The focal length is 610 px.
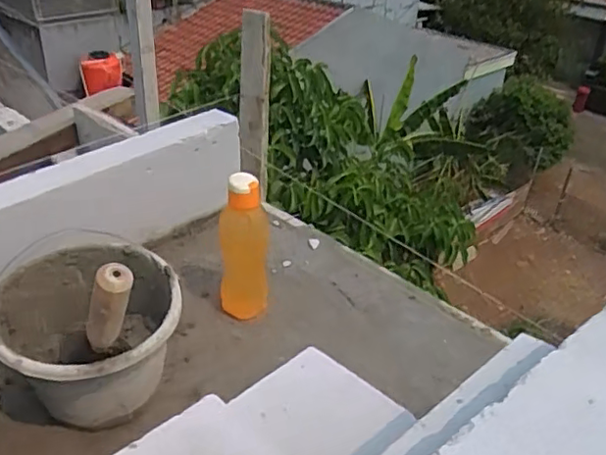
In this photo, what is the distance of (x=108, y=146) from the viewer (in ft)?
3.505

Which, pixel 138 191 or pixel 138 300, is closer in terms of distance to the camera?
pixel 138 300

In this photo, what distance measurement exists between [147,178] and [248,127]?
304 millimetres

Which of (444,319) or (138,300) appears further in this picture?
(444,319)

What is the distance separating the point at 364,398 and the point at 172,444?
25.8cm

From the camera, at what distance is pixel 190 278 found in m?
1.118

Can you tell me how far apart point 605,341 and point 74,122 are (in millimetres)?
1431

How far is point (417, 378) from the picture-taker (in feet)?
3.097

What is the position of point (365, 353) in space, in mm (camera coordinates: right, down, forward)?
(101, 205, 987)

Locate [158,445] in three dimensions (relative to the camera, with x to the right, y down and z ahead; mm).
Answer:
(-153, 230, 641)

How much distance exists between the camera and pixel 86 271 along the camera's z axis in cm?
89.2

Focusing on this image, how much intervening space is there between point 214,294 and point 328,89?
1.739m

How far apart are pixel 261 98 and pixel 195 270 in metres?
0.409

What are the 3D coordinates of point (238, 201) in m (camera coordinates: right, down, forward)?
(-0.095, -0.038, 0.899)

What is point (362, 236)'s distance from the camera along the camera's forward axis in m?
2.885

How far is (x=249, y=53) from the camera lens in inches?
49.57

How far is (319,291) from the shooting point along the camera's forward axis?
109.2 centimetres

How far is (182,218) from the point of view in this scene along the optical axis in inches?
47.17

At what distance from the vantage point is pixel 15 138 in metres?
1.583

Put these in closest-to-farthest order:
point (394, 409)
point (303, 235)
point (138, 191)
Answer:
point (394, 409) < point (138, 191) < point (303, 235)

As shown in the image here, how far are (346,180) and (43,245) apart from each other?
193.7 centimetres

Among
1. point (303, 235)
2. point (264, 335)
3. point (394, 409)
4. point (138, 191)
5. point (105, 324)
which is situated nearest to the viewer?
point (105, 324)

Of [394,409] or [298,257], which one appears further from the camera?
[298,257]
